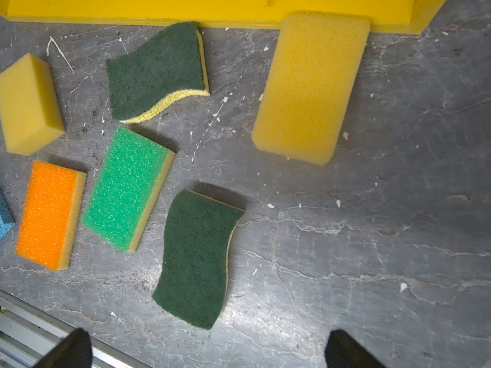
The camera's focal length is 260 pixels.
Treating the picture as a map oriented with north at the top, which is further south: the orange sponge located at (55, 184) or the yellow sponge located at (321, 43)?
the orange sponge

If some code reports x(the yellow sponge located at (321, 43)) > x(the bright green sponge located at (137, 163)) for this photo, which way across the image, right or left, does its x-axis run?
right

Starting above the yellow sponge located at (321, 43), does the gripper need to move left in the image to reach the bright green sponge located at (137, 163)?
yes

